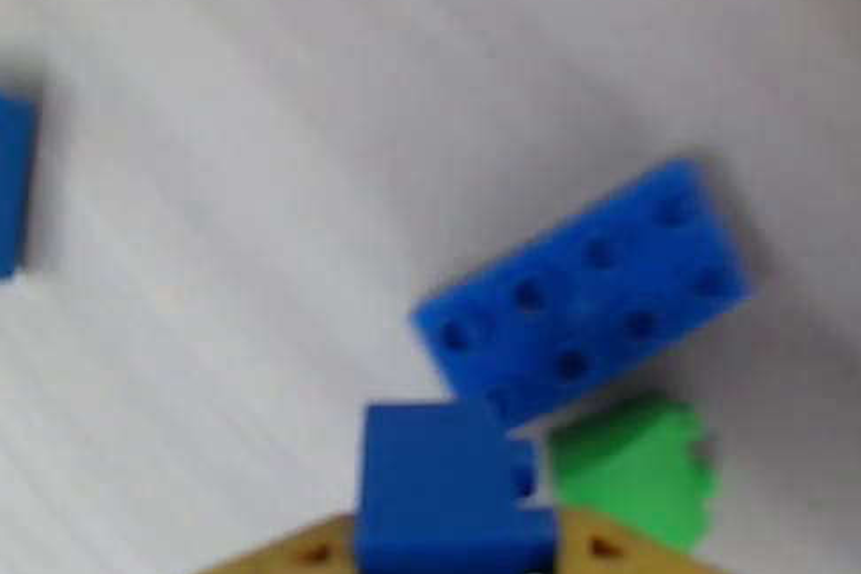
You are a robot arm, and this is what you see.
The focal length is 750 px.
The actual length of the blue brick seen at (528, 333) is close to 6.3 cm.
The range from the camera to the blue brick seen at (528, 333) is 14.4 cm.
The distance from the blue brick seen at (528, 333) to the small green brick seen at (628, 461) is 3.3 cm.
